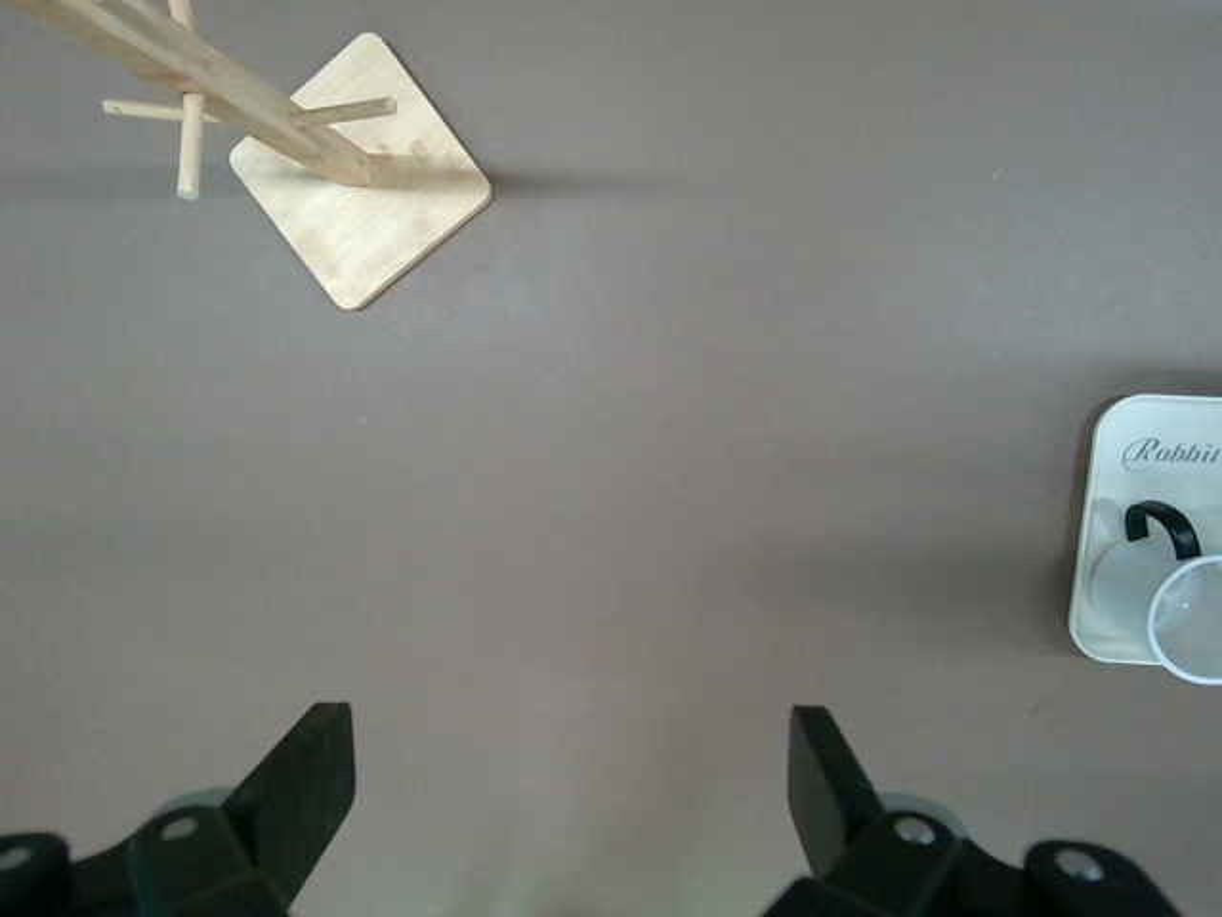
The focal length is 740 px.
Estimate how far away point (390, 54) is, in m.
0.58
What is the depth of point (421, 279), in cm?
61.1
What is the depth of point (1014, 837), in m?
0.65
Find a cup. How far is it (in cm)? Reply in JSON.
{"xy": [1156, 593], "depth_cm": 52.2}
